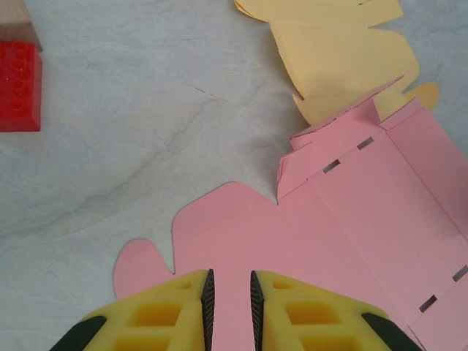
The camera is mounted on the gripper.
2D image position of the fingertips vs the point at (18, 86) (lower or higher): lower
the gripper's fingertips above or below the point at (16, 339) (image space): above
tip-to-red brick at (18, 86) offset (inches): left 5.8, up 1.6 and forward 5.5
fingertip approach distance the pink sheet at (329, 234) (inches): 5.3
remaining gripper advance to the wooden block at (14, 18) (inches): 6.4
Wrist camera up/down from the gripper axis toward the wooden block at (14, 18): up
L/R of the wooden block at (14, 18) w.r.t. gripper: left
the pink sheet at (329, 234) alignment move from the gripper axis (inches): right 3.4 and down 3.3
